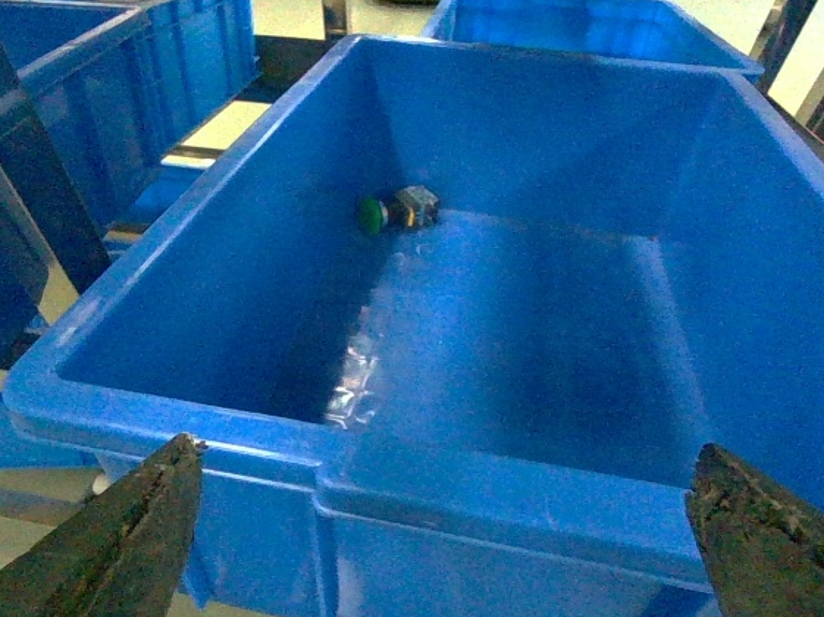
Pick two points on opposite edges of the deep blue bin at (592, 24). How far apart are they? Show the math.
Actual size ≈ 35.9 cm
Edges: (439, 4), (727, 43)
Size in the image = √((727 - 439)² + (43 - 4)²) = 291 px
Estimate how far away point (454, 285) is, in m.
0.545
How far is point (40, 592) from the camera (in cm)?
6.4
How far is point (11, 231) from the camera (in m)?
0.324
